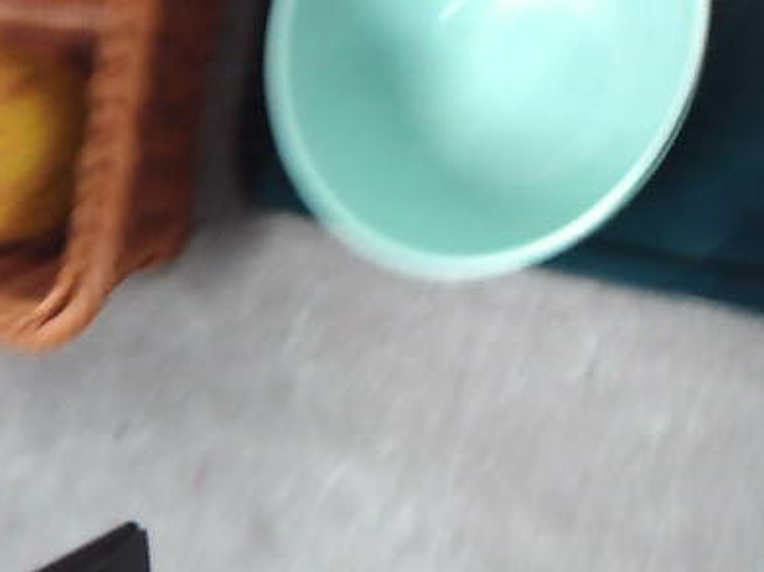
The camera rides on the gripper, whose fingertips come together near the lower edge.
alignment move for the golden oval fruit @ (4, 142)?
left 16.2 centimetres, then up 2.5 centimetres
How far in the gripper's pointing direction does the golden oval fruit @ (4, 142) lie beyond the fingertips?
20.7 centimetres
